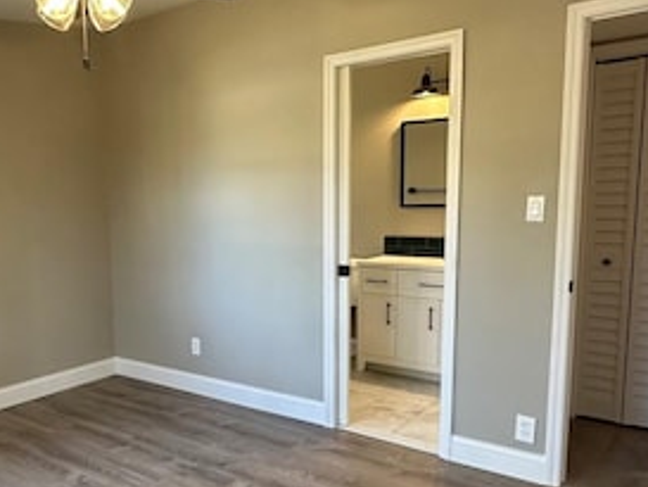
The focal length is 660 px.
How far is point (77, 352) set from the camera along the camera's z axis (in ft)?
14.8

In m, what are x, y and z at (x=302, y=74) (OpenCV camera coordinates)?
(-0.15, -0.93, 3.78)

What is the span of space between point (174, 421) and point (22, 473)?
3.37ft

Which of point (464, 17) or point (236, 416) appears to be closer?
point (464, 17)

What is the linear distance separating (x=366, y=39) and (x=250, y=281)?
5.09 feet

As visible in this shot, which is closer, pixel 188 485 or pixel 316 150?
pixel 188 485

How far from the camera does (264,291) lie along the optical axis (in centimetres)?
407

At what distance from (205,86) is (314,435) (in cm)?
223

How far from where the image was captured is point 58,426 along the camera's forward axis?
3.70 m

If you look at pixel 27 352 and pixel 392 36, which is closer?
pixel 392 36

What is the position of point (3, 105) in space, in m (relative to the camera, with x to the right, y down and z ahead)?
(-2.08, -0.90, 3.97)

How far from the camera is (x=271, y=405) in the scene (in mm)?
4101

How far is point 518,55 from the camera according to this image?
3199 millimetres

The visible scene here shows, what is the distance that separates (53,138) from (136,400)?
1894mm

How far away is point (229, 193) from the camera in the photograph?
4.14 metres

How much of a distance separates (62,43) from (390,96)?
2.59m

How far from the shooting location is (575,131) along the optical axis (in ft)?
10.2

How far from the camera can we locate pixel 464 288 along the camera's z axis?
3405 mm

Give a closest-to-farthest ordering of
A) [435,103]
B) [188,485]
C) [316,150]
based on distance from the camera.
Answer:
[188,485] < [316,150] < [435,103]

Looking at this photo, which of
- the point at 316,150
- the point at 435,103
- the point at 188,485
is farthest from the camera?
the point at 435,103

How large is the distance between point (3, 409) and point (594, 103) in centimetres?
401

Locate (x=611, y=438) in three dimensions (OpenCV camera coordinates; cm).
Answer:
(151, 108, 398)

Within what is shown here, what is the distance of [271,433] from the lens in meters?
3.76
